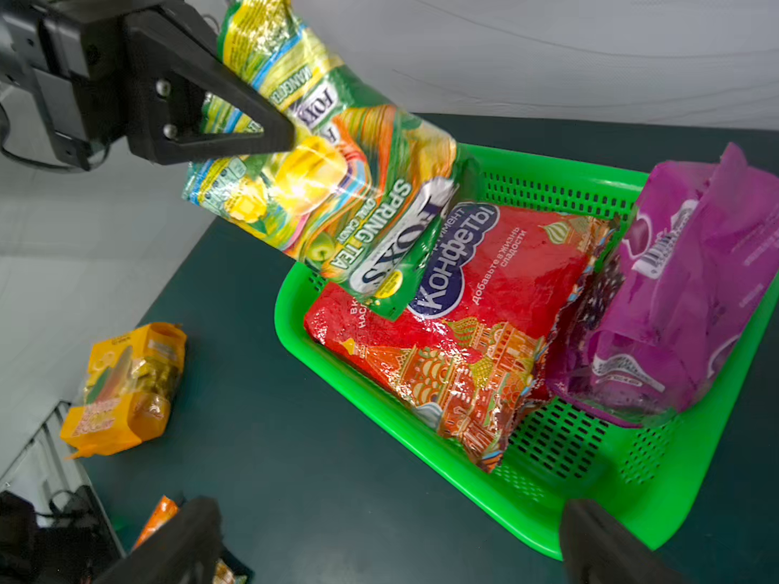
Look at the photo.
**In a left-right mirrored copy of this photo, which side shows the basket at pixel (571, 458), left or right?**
left

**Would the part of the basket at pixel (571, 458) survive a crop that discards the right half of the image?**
no

